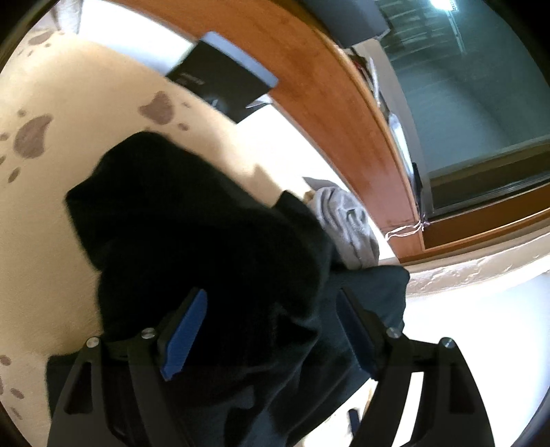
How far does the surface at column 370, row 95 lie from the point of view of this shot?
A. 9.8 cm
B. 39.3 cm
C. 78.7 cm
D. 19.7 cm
D
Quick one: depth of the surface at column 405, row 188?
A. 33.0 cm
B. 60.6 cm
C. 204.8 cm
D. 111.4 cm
A
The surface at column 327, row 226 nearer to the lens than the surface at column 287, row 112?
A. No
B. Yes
A
